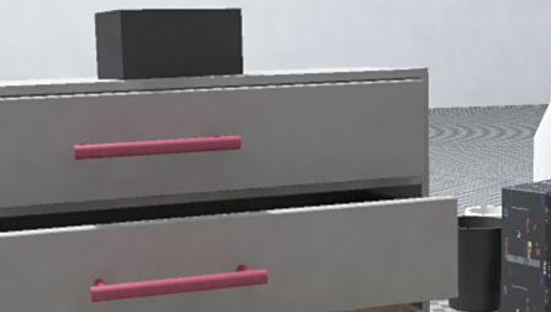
Q1. I wonder if the spot at (72, 197) is further away from the camera than the spot at (423, 176). True or false?
A1. False

Q2. How far back from the lens is the cup seen at (478, 265)?
A2. 1.078 metres

Q3. I want to know how far the block seen at (168, 43) is from the camera.
A3. 0.766 metres

Q4. How far does the camera sit from the box seen at (547, 253)?
A4. 1.012 metres

Q5. The spot at (262, 180) and the spot at (463, 160): which one is nearer to the camera?
A5. The spot at (262, 180)

Q6. Is the spot at (345, 108) less than 1.9 metres away from where the picture was taken? True or false?
A6. True

Q7. Guess how far the spot at (455, 292) is from the lens.
A7. 0.773 metres

Q8. camera to the spot at (103, 161) distance pls
A8. 0.720 metres

